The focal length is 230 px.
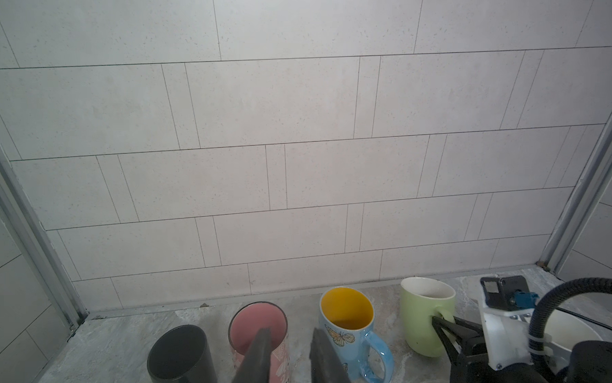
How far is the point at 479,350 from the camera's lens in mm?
279

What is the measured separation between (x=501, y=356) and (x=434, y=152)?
0.359 metres

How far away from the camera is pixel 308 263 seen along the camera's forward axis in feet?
1.820

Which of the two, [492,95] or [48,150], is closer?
[48,150]

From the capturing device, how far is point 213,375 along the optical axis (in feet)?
1.097

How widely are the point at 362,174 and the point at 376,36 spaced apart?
22.9 centimetres

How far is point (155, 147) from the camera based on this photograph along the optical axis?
1.342 ft

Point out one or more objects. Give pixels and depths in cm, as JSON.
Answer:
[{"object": "pink mug", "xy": [255, 319], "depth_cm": 35.5}, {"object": "black mug", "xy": [180, 358], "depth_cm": 34.0}]

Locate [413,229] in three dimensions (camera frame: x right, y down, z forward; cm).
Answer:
(25.7, 8.8, 57.4)

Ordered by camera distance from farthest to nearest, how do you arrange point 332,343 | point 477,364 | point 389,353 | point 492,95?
point 492,95
point 332,343
point 389,353
point 477,364

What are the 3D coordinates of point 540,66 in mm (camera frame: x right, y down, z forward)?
(437, -218, 486)

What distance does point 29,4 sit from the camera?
1.037 feet

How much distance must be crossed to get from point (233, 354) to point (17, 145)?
0.500 m

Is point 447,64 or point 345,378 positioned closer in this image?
point 345,378

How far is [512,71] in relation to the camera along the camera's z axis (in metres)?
0.480

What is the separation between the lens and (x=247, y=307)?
351mm

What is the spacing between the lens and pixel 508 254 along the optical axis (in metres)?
0.649

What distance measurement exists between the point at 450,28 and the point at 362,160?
248 millimetres
